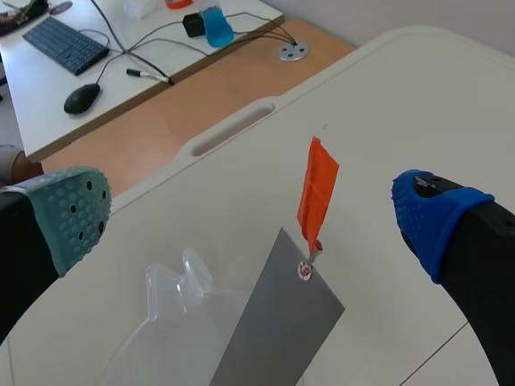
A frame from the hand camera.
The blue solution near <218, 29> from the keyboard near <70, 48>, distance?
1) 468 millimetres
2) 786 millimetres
1
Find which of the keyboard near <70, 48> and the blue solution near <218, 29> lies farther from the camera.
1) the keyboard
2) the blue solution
1
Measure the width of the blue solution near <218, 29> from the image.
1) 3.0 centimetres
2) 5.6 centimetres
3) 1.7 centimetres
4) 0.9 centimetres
2
